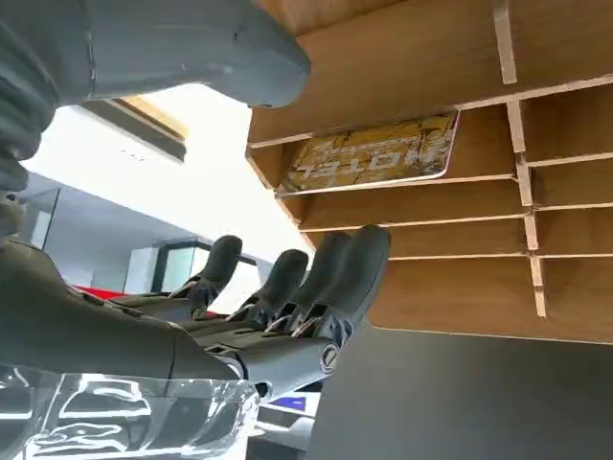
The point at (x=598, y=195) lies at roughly 14.1 cm from the camera.
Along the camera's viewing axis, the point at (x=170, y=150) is 32.5 cm out.
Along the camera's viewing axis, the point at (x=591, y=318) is 19.4 cm out.
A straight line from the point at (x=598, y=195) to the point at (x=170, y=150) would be 28.1 cm long.
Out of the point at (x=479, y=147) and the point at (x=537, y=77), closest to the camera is the point at (x=537, y=77).
